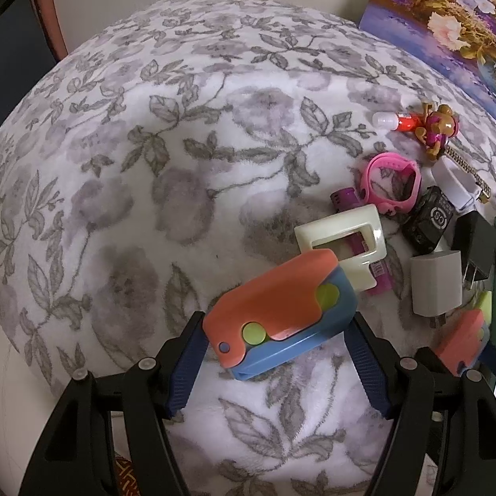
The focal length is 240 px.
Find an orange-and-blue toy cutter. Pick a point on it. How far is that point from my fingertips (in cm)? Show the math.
Where the fingertips would meet: pixel (274, 316), depth ≈ 13.1 cm
Orange-and-blue toy cutter: pixel (275, 317), depth ≈ 10.1 cm
Forward = object depth - fingertip depth = 10.1 - 13.1 = -3.0 cm
Right of the fingertips ≈ 0.0 cm
Down from the fingertips ≈ -0.7 cm
Distance = sqrt(forward^2 + right^2 + down^2) = sqrt((-3.0)^2 + 0.0^2 + (-0.7)^2) = 3.1 cm
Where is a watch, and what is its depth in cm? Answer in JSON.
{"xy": [387, 160], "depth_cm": 18.2}
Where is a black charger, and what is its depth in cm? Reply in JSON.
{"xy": [475, 237], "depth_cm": 15.6}
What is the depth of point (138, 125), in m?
0.18
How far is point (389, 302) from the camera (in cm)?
16.2
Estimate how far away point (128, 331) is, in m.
0.14
